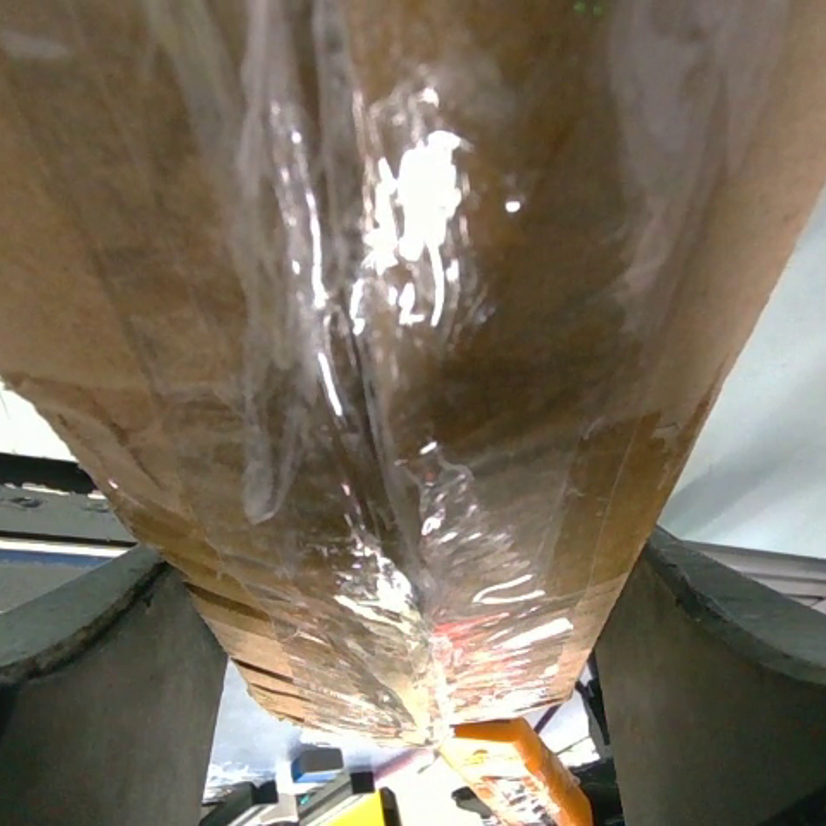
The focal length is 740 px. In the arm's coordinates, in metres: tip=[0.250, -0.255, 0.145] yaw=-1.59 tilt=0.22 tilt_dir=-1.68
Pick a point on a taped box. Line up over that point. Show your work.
Taped box: at (353, 248)
Going straight down, the gripper lands at: (414, 502)
Gap right in the image ≈ -0.011 m
Gap up in the image ≈ 0.095 m
Image right, in the arm's axes = (cos(yaw), sin(yaw)) = (cos(-1.59), sin(-1.59)) = (-0.019, -1.000)
Image up, in the arm's axes = (-sin(yaw), cos(yaw)) = (1.000, -0.019)
Move = gap right × image right + gap up × image up = -0.011 × (-0.019, -1.000) + 0.095 × (1.000, -0.019) = (0.095, 0.009) m
New position = tip + move = (0.250, -0.255) + (0.095, 0.009) = (0.345, -0.246) m
Length of the move = √(0.095² + 0.009²) = 0.095 m
Lined up before the move (within 0.02 m)? 0.095 ≥ 0.02, so no
